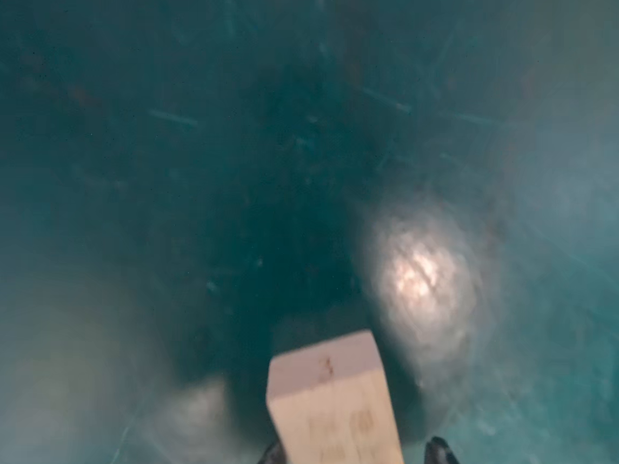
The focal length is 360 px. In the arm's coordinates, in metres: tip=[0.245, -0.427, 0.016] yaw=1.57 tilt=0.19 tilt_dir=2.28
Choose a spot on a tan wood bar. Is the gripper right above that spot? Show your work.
Tan wood bar: at (336, 430)
Spot straight below the gripper: (352, 452)
Gap right in the image ≈ -0.005 m
Gap up in the image ≈ 0.018 m
Image right, in the arm's axes = (cos(yaw), sin(yaw)) = (cos(1.57), sin(1.57)) = (0.001, 1.000)
Image up, in the arm's axes = (-sin(yaw), cos(yaw)) = (-1.000, 0.001)
Move = gap right × image right + gap up × image up = -0.005 × (0.001, 1.000) + 0.018 × (-1.000, 0.001) = (-0.018, -0.005) m
New position = tip + move = (0.245, -0.427) + (-0.018, -0.005) = (0.227, -0.432) m
Length of the move = √((-0.018)² + (-0.005)²) = 0.019 m
Lined up (within 0.02 m)? 0.019 < 0.02, so yes
